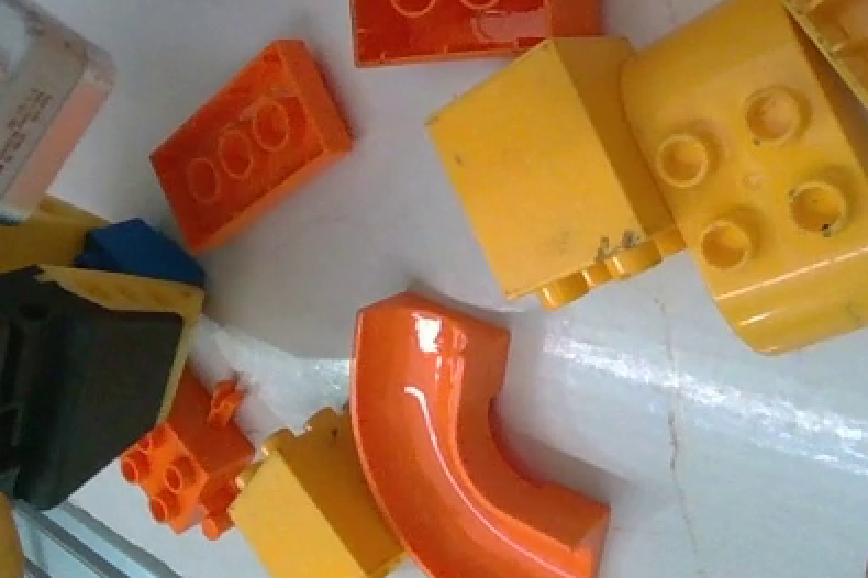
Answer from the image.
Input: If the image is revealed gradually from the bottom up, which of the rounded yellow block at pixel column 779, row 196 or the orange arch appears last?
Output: The rounded yellow block.
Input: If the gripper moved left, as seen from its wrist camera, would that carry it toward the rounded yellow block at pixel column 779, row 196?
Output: No.
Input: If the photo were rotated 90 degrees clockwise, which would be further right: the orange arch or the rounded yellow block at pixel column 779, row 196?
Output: The rounded yellow block.
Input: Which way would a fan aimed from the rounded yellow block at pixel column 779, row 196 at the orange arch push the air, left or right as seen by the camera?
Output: Left.
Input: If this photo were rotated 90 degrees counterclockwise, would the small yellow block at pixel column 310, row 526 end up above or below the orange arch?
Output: Below.
